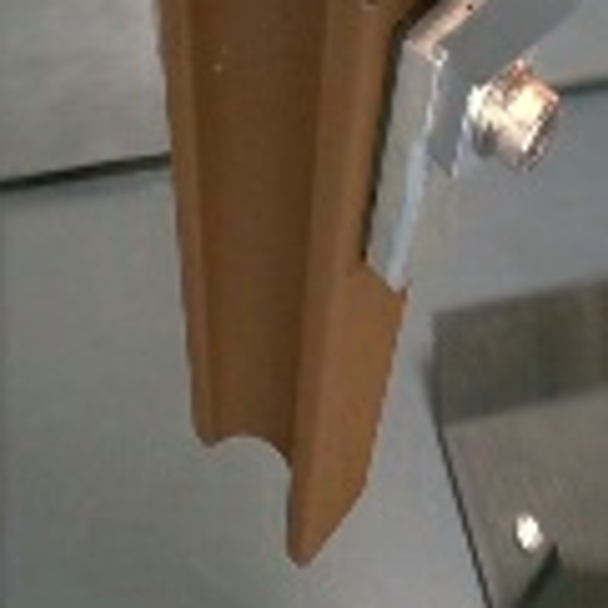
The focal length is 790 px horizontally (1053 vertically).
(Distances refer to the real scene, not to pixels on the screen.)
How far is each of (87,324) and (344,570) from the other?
0.154 metres

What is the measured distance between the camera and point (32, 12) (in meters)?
0.402

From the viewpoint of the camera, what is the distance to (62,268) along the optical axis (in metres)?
0.400

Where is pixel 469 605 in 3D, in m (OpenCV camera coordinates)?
(0.070, 0.096, 0.341)

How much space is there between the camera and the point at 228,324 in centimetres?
20.8

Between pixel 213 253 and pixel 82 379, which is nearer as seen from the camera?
pixel 213 253

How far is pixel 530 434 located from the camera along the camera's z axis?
37.1cm

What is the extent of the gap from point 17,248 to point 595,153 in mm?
326

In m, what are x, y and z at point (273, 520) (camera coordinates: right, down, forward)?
(-0.014, 0.072, 0.350)

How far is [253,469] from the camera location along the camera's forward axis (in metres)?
0.360

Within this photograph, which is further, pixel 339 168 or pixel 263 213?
pixel 263 213

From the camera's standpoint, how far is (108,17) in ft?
1.347

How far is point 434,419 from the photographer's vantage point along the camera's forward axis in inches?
14.93

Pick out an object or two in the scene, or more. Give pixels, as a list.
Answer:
- arch (283,163)

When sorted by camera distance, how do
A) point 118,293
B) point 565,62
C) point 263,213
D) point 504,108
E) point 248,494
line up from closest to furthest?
point 504,108 → point 263,213 → point 248,494 → point 118,293 → point 565,62

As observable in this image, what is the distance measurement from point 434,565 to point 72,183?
0.241 m

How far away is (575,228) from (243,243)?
30.0cm

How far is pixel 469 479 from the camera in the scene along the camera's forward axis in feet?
1.179
